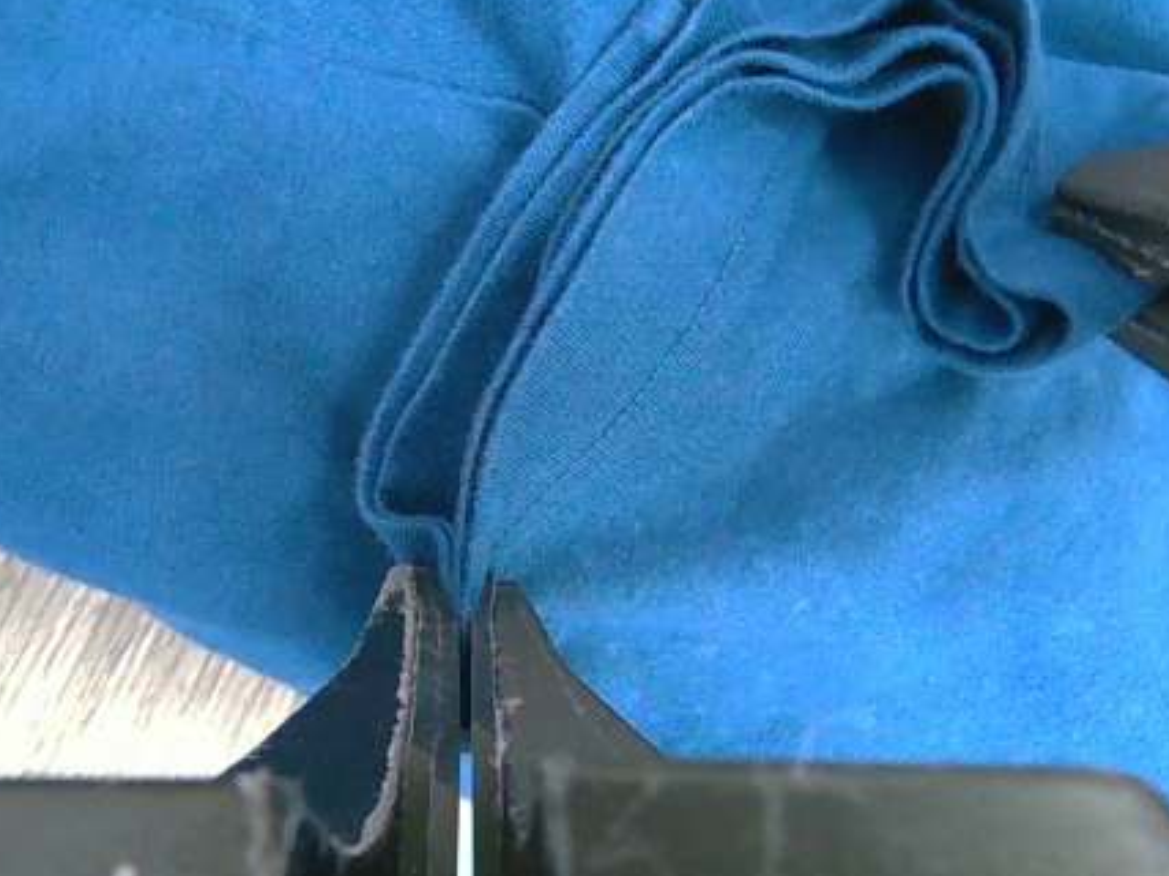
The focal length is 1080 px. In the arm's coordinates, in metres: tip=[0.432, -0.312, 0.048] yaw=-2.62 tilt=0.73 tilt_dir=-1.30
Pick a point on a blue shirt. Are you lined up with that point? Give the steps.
Blue shirt: at (20, 160)
Spot straight below the gripper: (436, 563)
Error right in the picture ≈ -0.054 m
Error up in the picture ≈ 0.058 m
Picture right, in the arm's axes = (cos(yaw), sin(yaw)) = (cos(-2.62), sin(-2.62)) = (-0.867, -0.498)
Picture up, in the arm's axes = (-sin(yaw), cos(yaw)) = (0.498, -0.867)
Move = error right × picture right + error up × picture up = -0.054 × (-0.867, -0.498) + 0.058 × (0.498, -0.867) = (0.076, -0.023) m
New position = tip + move = (0.432, -0.312) + (0.076, -0.023) = (0.508, -0.335) m
Length of the move = √(0.076² + (-0.023)²) = 0.079 m
Lined up (within 0.02 m)? 0.079 ≥ 0.02, so no
